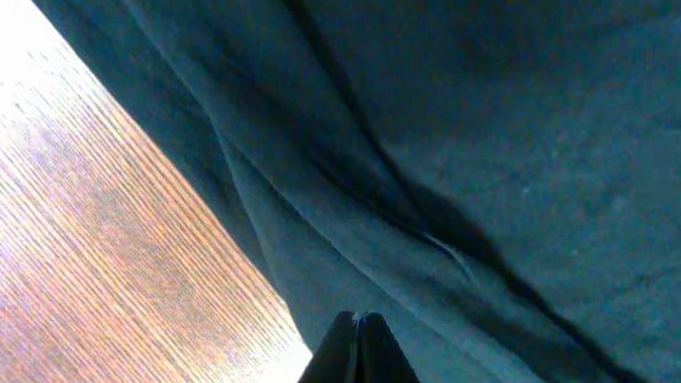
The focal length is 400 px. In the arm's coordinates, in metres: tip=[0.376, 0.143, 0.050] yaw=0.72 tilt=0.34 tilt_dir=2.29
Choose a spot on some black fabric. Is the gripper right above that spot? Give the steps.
Black fabric: at (454, 140)
Going straight down, the gripper lands at: (358, 267)
Error right in the picture ~ 0.036 m
Error up in the picture ~ 0.048 m
Picture right, in the arm's axes = (cos(yaw), sin(yaw)) = (cos(0.72), sin(0.72)) = (0.752, 0.659)
Picture up, in the arm's axes = (-sin(yaw), cos(yaw)) = (-0.659, 0.752)
Move = error right * picture right + error up * picture up = 0.036 * (0.752, 0.659) + 0.048 * (-0.659, 0.752) = (-0.005, 0.060) m
New position = tip + move = (0.376, 0.143) + (-0.005, 0.060) = (0.371, 0.203) m
Length of the move = sqrt((-0.005)**2 + 0.060**2) = 0.060 m
Lined up (within 0.02 m)? 0.060 >= 0.02, so no
